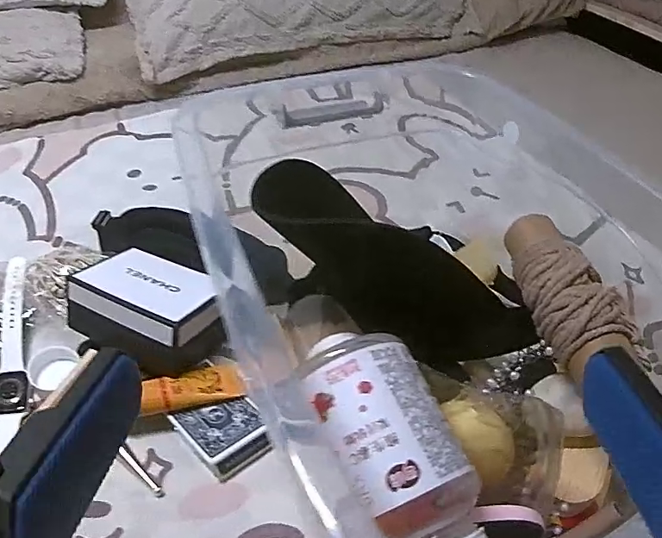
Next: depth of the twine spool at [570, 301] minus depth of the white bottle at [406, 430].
7.6 centimetres
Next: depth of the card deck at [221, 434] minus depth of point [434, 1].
-58.8 centimetres
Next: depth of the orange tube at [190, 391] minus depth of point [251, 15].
-45.3 centimetres
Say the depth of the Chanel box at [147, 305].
39.1 centimetres
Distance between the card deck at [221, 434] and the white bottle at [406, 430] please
19.1 centimetres
